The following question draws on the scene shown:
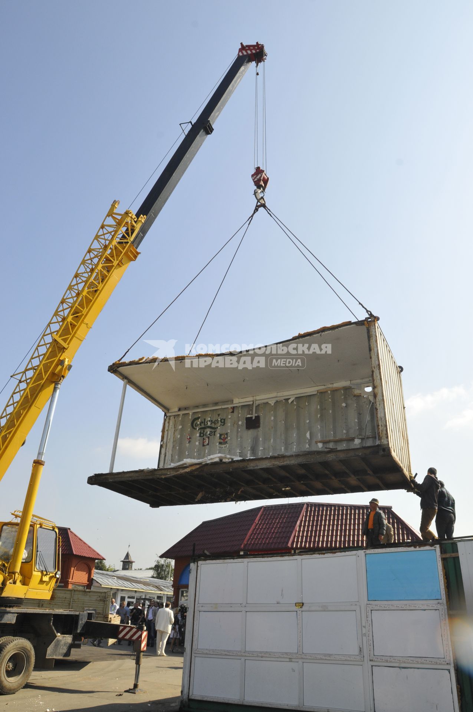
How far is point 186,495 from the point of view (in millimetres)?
12812

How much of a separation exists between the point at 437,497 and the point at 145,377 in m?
7.05

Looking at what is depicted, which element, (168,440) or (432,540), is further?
(168,440)

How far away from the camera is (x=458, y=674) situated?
5398 mm

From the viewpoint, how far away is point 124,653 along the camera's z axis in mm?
16672

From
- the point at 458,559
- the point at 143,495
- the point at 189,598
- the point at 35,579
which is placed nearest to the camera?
the point at 458,559

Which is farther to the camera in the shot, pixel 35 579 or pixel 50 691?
pixel 35 579

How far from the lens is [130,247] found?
13156 mm

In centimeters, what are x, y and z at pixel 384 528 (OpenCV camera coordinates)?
(231, 270, 783)

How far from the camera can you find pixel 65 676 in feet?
35.6

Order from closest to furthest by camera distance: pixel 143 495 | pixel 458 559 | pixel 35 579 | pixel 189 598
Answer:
1. pixel 458 559
2. pixel 189 598
3. pixel 35 579
4. pixel 143 495

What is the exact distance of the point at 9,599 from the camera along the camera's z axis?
9773mm

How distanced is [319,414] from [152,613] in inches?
530

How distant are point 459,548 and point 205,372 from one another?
7.11 metres

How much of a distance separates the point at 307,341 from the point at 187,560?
16.2 meters

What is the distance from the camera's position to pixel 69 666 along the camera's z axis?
12523 millimetres

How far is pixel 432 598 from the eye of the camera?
5824 mm

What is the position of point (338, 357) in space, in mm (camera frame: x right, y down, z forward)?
(2248, 37, 11086)

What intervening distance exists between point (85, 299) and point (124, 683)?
840cm

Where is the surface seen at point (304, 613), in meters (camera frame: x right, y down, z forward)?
(0.90, 3.44, 6.70)

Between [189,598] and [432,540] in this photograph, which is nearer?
[432,540]

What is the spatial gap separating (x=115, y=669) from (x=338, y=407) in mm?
8279

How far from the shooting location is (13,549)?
10.4 metres
